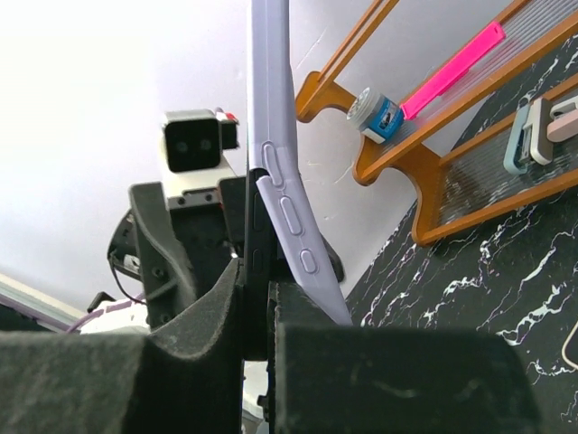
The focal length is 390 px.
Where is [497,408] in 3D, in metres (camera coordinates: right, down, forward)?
(0.016, 0.015, 0.030)

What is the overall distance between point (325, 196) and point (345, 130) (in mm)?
132

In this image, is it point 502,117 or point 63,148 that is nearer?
point 502,117

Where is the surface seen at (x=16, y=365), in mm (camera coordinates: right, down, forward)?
(-22, 12, 31)

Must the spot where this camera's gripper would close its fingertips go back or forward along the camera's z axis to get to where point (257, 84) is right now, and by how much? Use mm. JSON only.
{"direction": "back", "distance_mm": 39}

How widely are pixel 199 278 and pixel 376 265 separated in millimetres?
577

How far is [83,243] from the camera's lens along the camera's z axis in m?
0.76

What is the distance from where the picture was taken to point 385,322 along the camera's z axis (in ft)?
2.12

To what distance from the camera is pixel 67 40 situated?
670 mm

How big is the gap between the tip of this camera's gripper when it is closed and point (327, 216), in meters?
0.65

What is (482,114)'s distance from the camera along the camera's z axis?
2.350ft

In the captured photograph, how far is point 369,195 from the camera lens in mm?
788

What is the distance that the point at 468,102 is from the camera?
1.460 ft

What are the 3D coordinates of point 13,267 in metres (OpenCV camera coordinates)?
(-0.551, 0.100, 0.761)

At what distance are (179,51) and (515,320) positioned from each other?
2.149 feet

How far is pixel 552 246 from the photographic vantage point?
1.441 ft

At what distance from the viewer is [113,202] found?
74.8 cm

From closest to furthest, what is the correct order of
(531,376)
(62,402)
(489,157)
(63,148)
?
(62,402) → (531,376) → (489,157) → (63,148)

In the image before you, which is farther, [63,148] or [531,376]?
[63,148]

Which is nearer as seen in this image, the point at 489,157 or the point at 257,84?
the point at 257,84

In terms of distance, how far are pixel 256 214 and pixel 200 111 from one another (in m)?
0.21

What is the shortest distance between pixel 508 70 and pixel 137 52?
0.58 metres

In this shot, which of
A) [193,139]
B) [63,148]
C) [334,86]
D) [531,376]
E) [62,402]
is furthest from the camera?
[63,148]

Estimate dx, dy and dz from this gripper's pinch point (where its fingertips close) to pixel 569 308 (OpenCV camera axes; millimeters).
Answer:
(285, 70, 235)

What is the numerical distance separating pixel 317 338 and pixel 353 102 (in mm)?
672

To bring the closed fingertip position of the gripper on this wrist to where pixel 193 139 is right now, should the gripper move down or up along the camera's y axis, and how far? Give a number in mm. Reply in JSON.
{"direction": "up", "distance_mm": 76}

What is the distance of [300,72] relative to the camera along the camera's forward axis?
72.4 cm
